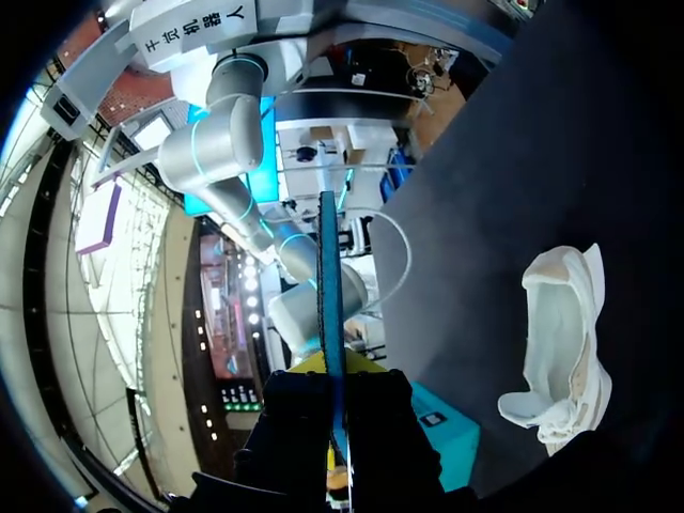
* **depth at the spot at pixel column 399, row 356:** 0.82 m.
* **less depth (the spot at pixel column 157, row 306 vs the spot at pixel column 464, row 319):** The spot at pixel column 464, row 319.
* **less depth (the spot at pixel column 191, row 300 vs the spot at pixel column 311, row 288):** The spot at pixel column 311, row 288.
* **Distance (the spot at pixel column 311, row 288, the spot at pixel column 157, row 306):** 6.04 m.
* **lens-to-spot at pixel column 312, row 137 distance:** 2.61 m.
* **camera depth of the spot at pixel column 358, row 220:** 3.16 m.
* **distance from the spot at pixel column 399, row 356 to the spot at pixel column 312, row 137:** 2.75 m.
